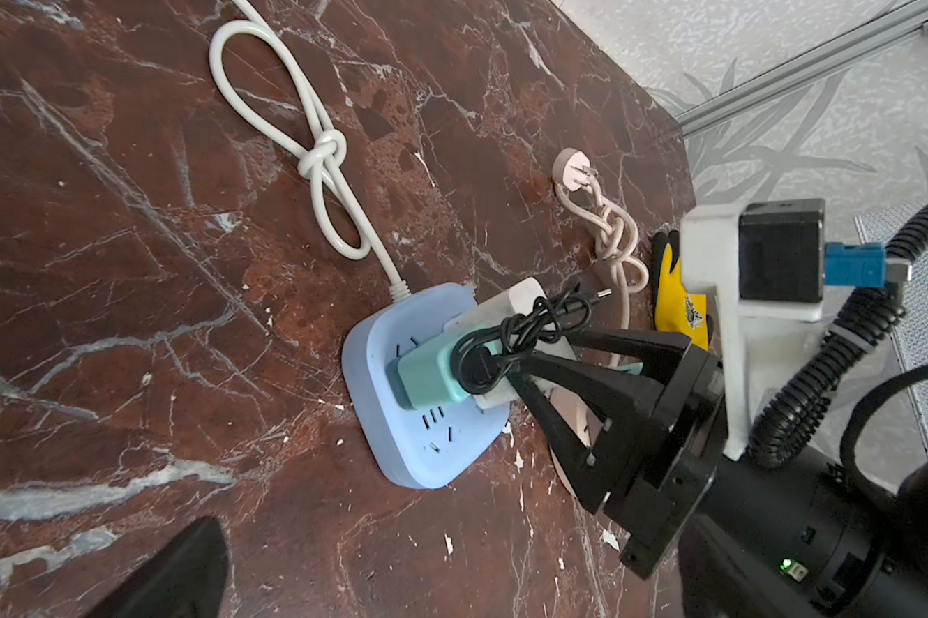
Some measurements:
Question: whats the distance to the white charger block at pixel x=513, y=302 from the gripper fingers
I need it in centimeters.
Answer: 15.8 cm

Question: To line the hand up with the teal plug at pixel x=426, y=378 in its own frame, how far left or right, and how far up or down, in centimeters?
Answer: 1.2 cm to the left; 6.3 cm down

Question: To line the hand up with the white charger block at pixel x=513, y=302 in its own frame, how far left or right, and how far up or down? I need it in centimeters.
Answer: 3.3 cm to the right; 3.3 cm down

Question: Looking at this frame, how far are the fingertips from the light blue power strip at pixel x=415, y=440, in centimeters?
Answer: 16.4 cm

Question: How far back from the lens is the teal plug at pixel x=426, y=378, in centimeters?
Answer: 23.9 cm

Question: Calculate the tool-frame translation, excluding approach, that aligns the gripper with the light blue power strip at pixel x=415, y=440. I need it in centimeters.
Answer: 1.9 cm to the left; 10.1 cm down

